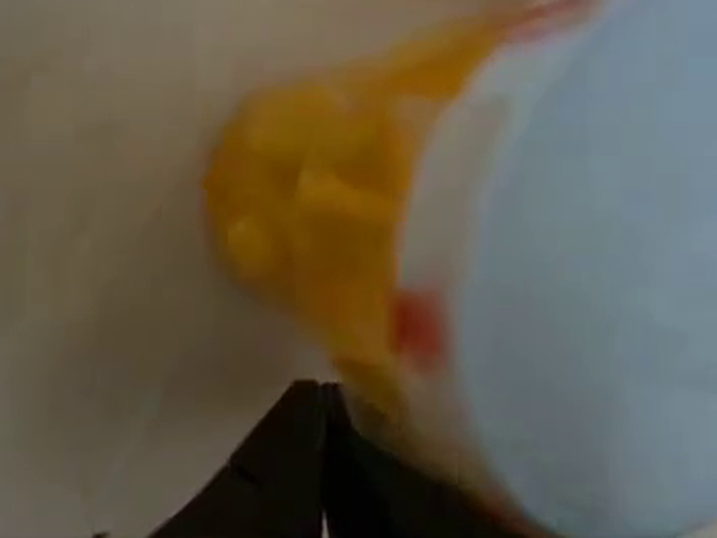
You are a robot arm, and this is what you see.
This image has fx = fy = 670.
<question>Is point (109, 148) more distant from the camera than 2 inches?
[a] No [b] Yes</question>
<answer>b</answer>
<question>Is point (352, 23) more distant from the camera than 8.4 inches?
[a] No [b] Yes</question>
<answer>a</answer>
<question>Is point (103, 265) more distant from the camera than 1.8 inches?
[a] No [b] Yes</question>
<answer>b</answer>
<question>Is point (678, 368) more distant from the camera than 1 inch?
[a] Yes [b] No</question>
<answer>a</answer>
